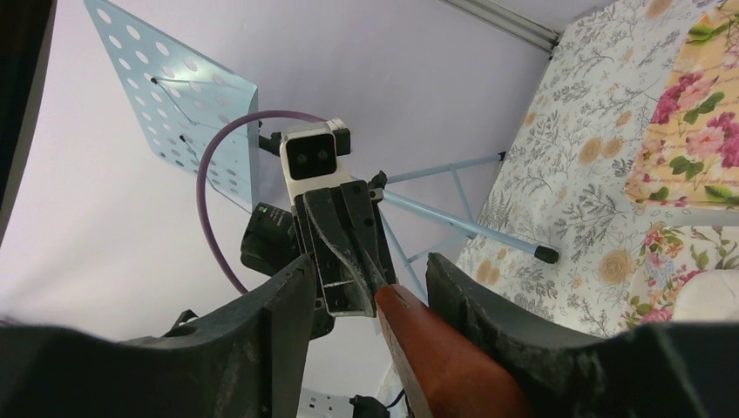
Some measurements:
[request] Distance of pixel x=416, y=79 from the lens? A rough figure will do.
[reply] Relative to the camera, pixel x=416, y=79 sits at a depth of 0.80 meters.
[request] Where along the depth axis is pixel x=298, y=217, counting from the camera? A rough figure will do.
[reply] The z-distance from the camera to pixel x=298, y=217 is 0.31 meters.
[request] What is the distance between the camera and pixel x=372, y=293? A rough figure will do.
[reply] The picture puts pixel x=372, y=293 at a depth of 0.23 meters.
[request] Which of the two, pixel x=662, y=259 or pixel x=65, y=225, is further from the camera?
[reply] Of the two, pixel x=662, y=259 and pixel x=65, y=225, the farther is pixel x=65, y=225.
